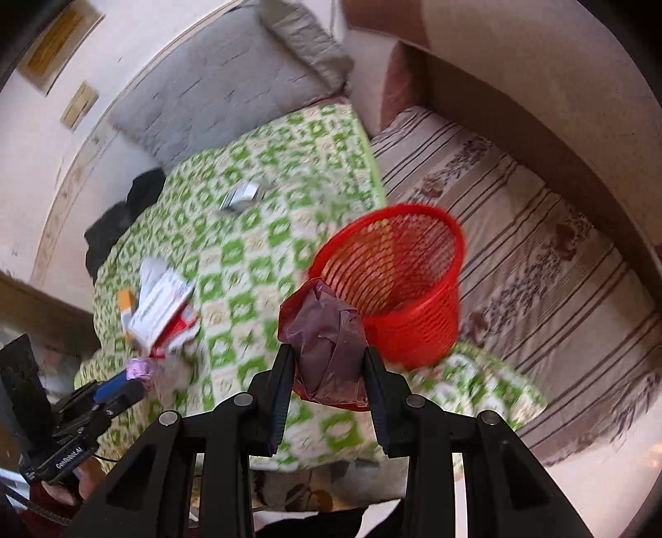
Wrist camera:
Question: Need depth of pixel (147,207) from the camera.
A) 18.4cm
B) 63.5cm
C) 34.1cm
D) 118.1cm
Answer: B

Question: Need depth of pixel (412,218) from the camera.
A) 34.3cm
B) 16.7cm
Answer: A

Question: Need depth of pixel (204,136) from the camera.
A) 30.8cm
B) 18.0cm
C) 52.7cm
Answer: C

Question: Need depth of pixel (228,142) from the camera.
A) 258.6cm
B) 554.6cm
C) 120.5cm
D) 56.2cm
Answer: D

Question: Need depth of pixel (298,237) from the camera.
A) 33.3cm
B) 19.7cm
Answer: A

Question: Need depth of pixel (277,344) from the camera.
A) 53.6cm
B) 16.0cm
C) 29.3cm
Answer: C

